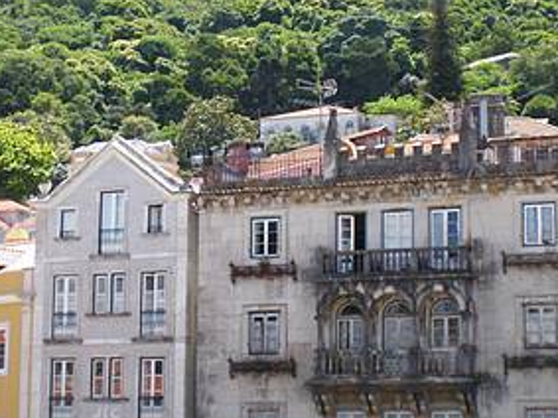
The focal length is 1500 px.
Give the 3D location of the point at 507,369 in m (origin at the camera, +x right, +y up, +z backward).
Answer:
(6.69, -4.70, -43.91)

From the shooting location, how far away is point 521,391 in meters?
43.7

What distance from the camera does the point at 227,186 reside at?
48788mm

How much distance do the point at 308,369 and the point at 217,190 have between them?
671cm

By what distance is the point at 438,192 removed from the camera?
45.8m

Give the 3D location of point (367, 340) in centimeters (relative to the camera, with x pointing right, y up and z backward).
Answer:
(272, -402, -4601)

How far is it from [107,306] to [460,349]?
40.6ft

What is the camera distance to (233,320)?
4799 cm

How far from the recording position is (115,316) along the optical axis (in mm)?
49497

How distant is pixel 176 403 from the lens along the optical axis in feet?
158

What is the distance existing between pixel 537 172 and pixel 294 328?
29.7ft

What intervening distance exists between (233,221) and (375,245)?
4968 mm

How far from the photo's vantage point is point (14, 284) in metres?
51.5

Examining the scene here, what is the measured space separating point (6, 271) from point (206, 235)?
300 inches

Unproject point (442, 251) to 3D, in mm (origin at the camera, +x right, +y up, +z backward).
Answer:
(4928, -1277, -45236)

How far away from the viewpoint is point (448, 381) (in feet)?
144

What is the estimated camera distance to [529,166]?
44491mm

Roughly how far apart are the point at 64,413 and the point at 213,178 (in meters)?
9.25
